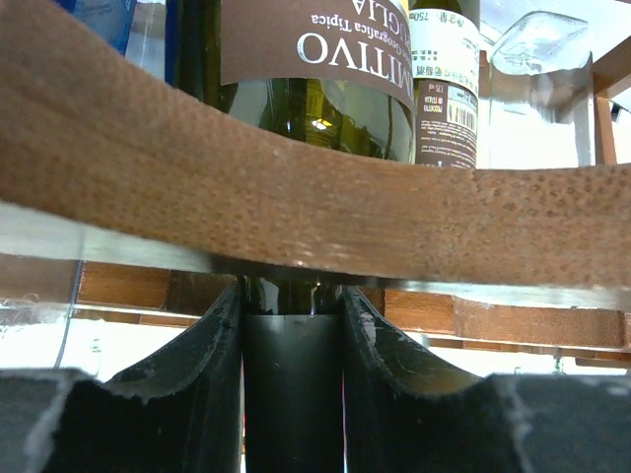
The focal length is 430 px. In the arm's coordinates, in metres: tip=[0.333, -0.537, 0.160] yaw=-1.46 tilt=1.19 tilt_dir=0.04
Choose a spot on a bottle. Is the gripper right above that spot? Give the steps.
Bottle: at (443, 19)
Going straight down, the gripper lands at: (295, 291)
Offset right in the image ≈ 0.098 m
Offset up in the image ≈ 0.174 m
Image right, in the arm's axes = (cos(yaw), sin(yaw)) = (cos(-1.46), sin(-1.46)) = (0.111, -0.994)
Image up, in the arm's axes = (-sin(yaw), cos(yaw)) = (0.994, 0.111)
Move = offset right * image right + offset up * image up = 0.098 * (0.111, -0.994) + 0.174 * (0.994, 0.111) = (0.184, -0.078) m
New position = tip + move = (0.333, -0.537) + (0.184, -0.078) = (0.517, -0.615) m
Distance to move = sqrt(0.184^2 + (-0.078)^2) = 0.200 m
Lined up (within 0.02 m)? 0.200 >= 0.02, so no
